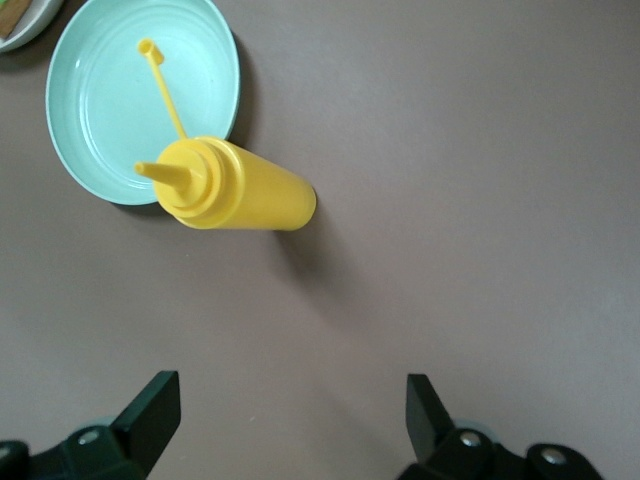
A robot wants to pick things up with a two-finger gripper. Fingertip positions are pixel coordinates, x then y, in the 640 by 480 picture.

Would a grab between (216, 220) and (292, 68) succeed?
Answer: No

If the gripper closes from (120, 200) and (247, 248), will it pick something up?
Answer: No

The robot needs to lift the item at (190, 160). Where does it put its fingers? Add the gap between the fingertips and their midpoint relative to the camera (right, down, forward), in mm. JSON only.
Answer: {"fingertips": [[186, 255], [205, 106]], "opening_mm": 73, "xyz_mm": [-61, -29, 187]}

